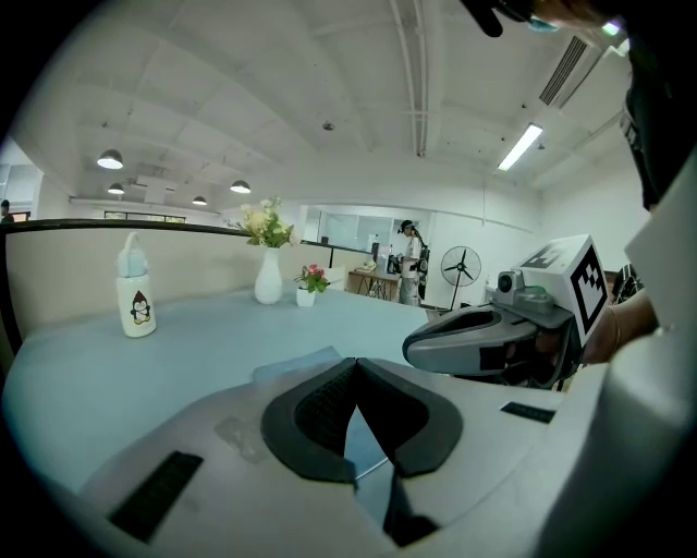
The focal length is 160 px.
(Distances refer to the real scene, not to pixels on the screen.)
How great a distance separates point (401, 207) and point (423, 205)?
1.538 feet

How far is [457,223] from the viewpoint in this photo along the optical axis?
3.007 metres

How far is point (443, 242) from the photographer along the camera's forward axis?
10.286 feet

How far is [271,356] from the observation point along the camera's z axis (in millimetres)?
285

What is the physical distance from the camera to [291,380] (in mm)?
73

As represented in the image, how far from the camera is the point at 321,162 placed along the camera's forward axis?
365.9 cm

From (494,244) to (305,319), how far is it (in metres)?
4.004

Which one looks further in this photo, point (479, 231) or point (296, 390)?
point (479, 231)

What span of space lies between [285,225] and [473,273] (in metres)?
3.285

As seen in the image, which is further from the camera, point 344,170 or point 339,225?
point 339,225

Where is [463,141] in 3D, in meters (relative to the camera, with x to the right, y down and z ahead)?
(2.149, -2.634, 2.228)

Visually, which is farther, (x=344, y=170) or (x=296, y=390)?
(x=344, y=170)

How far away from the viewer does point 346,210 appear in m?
4.203

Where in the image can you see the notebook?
(296, 366)

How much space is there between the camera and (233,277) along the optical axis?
62.6 cm

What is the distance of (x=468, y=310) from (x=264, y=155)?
17.445 ft

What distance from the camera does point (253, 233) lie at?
46.6 centimetres

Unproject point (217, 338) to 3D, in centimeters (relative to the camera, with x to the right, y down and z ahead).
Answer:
(-29.5, 13.3, 29.2)
